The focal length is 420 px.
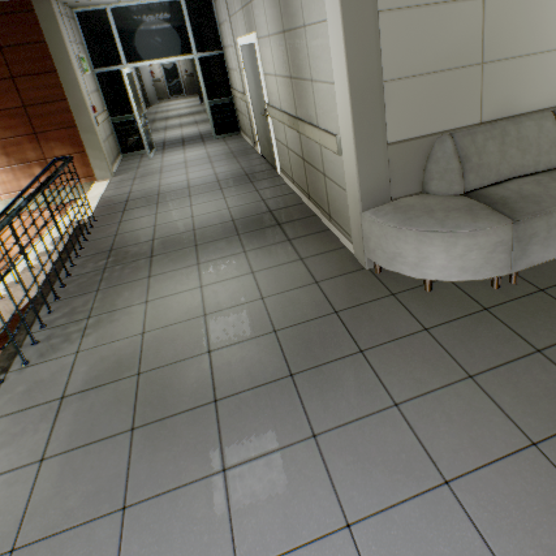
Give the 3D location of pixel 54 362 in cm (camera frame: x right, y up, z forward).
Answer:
(-170, -62, 350)

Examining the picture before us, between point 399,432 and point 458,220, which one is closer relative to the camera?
point 399,432

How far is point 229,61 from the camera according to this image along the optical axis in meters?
9.20

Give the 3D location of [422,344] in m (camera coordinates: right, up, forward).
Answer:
(0.99, -0.44, 2.84)

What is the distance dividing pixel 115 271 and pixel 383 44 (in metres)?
3.54

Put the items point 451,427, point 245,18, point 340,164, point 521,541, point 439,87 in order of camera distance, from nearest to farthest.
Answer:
point 521,541 < point 451,427 < point 439,87 < point 340,164 < point 245,18

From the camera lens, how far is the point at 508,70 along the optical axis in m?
3.21

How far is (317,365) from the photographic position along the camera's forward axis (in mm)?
2882

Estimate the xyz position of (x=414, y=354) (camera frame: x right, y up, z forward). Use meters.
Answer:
(0.91, -0.49, 2.78)

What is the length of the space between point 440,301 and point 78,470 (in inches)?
102

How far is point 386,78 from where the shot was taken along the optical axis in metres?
3.03

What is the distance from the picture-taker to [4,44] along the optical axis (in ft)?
23.7

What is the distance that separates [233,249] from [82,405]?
2166 millimetres

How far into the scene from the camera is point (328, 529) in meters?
2.00

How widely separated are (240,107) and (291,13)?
590cm

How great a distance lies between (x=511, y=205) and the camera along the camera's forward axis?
301 cm

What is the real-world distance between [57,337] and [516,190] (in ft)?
13.1

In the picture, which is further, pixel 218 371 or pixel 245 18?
pixel 245 18

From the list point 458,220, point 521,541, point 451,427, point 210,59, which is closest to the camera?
point 521,541

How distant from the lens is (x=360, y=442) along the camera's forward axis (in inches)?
91.7

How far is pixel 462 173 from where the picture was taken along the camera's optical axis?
10.7 feet

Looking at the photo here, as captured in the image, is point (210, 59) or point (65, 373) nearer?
point (65, 373)

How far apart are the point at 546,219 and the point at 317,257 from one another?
205cm
